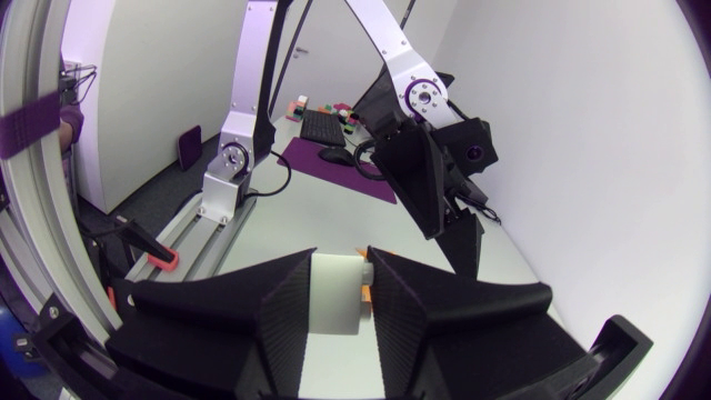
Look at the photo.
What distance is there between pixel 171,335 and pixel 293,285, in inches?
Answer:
1.8 in
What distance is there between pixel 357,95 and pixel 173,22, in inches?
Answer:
74.8 in
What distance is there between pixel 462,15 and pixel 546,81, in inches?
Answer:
61.0 in
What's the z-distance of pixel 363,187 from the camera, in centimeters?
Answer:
72.4 cm
